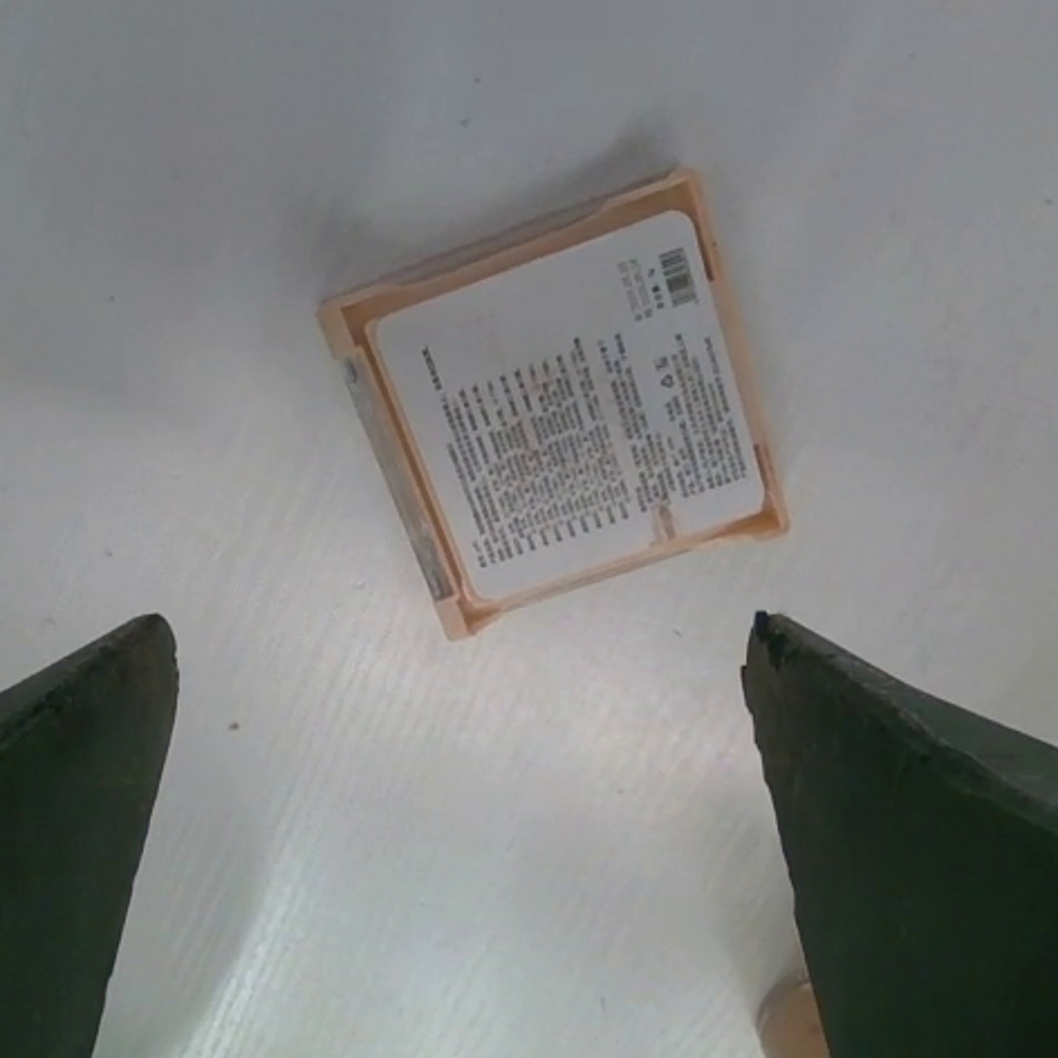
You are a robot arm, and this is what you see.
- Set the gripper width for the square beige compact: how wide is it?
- 73mm
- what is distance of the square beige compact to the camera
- 183mm
